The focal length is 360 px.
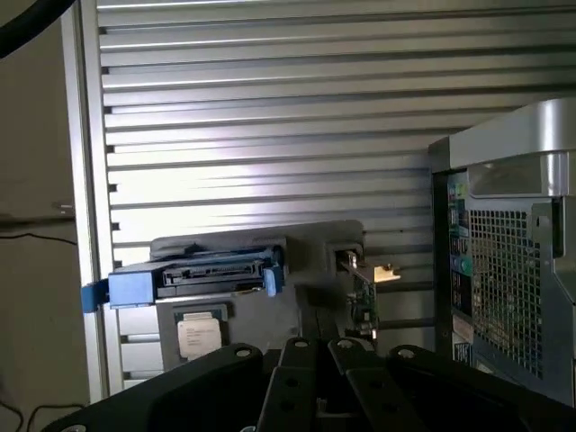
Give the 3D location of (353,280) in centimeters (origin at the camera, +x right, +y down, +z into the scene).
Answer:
(6.7, 6.2, 36.4)

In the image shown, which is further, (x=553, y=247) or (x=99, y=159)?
(x=99, y=159)

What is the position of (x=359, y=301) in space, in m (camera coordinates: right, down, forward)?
(0.064, 0.073, 0.315)

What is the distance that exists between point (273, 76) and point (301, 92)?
0.034 meters

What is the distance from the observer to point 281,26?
1.177ft

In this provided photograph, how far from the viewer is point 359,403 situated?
0.078 m

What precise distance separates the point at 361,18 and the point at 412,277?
27.3cm

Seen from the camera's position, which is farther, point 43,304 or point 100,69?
point 43,304

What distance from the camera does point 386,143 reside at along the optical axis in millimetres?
365

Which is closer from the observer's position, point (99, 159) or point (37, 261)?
point (99, 159)

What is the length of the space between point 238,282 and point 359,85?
25.2 centimetres

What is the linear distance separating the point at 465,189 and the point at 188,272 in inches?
9.80

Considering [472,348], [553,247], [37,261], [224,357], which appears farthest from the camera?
[37,261]

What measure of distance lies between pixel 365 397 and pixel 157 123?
1.151ft

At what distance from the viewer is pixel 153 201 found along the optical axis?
0.366m

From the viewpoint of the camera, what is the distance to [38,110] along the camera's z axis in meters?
1.202

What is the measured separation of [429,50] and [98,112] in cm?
34.6

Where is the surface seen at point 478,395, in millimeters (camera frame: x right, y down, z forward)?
(46, 43, 85)

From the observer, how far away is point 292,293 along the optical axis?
363 millimetres

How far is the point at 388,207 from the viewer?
14.50 inches

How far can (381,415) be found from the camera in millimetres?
72

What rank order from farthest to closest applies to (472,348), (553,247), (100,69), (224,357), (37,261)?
(37,261) → (100,69) → (472,348) → (553,247) → (224,357)

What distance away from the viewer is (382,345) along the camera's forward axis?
375 millimetres
